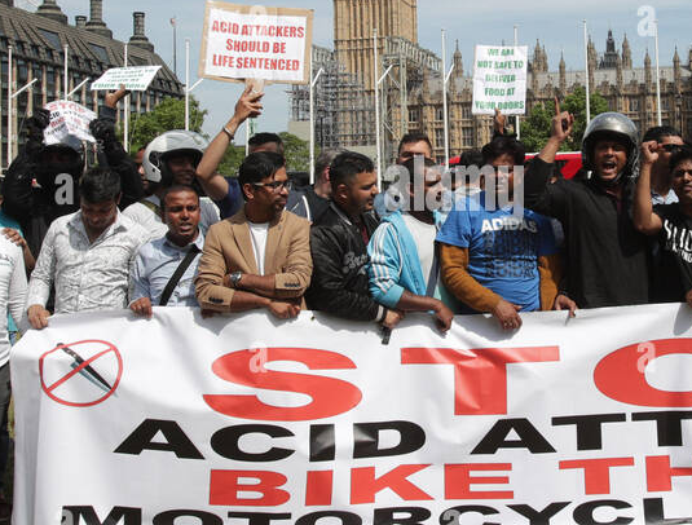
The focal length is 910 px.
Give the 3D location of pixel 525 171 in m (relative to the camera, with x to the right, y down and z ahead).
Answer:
(1.10, -0.56, 5.46)

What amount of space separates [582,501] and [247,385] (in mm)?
2001

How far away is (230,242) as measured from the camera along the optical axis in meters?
5.32

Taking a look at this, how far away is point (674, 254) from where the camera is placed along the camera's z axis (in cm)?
526

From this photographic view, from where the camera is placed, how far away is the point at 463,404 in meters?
5.16

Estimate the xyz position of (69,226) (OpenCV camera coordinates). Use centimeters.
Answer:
(-174, -23, 608)

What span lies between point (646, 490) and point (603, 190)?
1769 mm

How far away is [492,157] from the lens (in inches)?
211

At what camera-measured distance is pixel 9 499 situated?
674 cm

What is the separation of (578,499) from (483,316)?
1.16m

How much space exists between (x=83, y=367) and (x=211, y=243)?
1.00 m

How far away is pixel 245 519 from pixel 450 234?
77.2 inches

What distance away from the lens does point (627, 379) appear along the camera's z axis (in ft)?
16.7

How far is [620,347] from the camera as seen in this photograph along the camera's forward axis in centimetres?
511

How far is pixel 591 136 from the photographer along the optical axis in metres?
5.32

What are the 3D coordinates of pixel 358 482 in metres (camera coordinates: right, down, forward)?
(0.09, 1.23, 5.14)

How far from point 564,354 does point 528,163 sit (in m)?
1.22

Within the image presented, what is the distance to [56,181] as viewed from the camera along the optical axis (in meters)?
7.10
